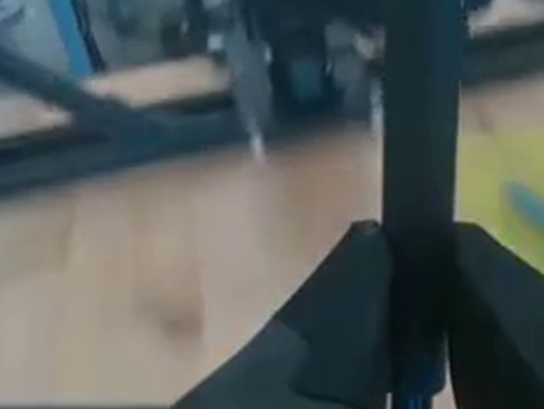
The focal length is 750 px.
| measured depth of the black pen at (418, 31) | 9 cm |
| deeper object, the point at (232, 198) vs the point at (379, 230) | the point at (232, 198) |
| the point at (232, 384) range from camera | 7 cm |
